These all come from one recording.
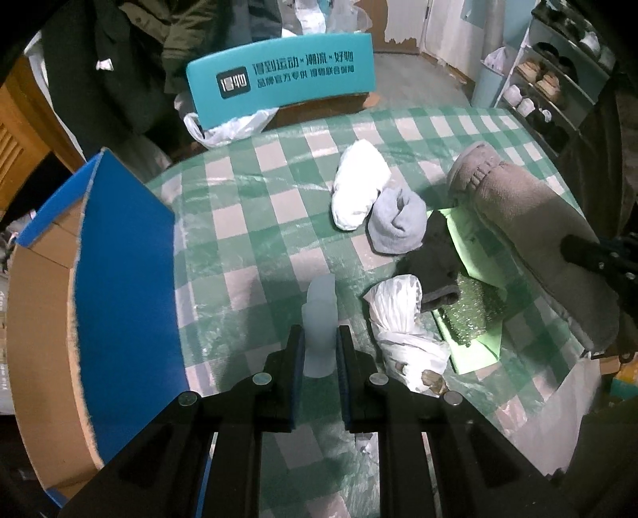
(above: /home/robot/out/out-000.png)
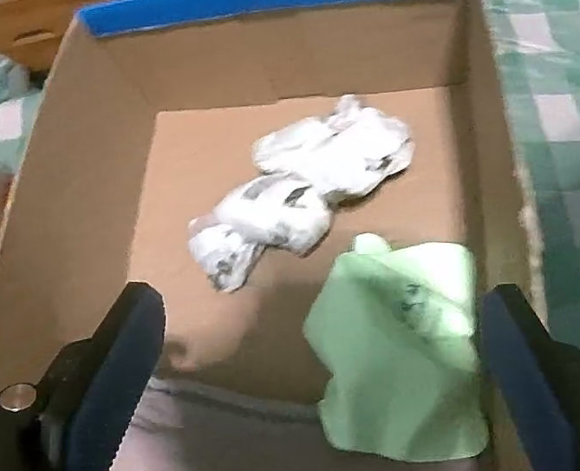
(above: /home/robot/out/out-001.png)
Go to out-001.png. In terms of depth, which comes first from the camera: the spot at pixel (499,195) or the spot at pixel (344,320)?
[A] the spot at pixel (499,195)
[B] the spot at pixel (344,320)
[A] the spot at pixel (499,195)
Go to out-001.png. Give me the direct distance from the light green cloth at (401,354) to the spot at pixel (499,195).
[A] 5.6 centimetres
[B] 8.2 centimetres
[B] 8.2 centimetres
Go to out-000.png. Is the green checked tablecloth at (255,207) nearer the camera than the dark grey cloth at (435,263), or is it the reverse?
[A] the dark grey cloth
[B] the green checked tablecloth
[A] the dark grey cloth
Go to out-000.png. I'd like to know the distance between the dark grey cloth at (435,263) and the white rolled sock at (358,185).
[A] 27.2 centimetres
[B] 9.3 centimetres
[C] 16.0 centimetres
[B] 9.3 centimetres
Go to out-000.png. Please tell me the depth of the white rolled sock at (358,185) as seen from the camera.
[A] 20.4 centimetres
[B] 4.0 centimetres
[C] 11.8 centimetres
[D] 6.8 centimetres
[A] 20.4 centimetres
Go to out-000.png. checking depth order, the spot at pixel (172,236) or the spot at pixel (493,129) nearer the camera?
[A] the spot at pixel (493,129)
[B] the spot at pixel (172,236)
[B] the spot at pixel (172,236)
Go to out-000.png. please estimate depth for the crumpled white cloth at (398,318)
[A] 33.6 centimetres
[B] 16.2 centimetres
[B] 16.2 centimetres
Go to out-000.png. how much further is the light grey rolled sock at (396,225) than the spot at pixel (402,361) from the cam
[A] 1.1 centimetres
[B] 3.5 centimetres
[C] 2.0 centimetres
[B] 3.5 centimetres
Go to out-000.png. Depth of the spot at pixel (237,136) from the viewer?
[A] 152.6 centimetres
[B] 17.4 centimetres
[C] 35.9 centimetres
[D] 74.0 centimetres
[C] 35.9 centimetres
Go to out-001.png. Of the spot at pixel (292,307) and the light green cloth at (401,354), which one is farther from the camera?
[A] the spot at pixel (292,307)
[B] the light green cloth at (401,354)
[A] the spot at pixel (292,307)
